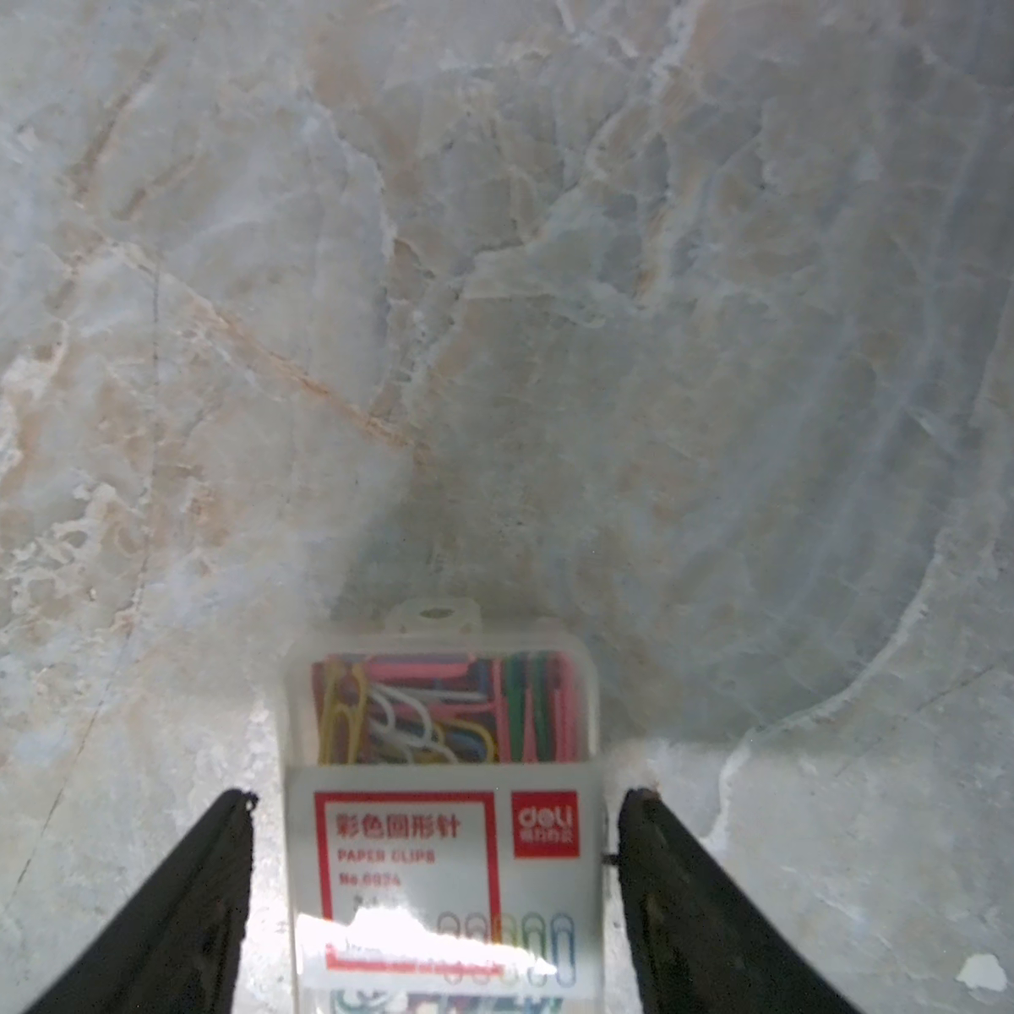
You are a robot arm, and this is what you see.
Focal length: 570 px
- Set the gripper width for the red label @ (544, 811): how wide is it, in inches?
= 0.4
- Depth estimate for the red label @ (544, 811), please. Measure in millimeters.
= 88
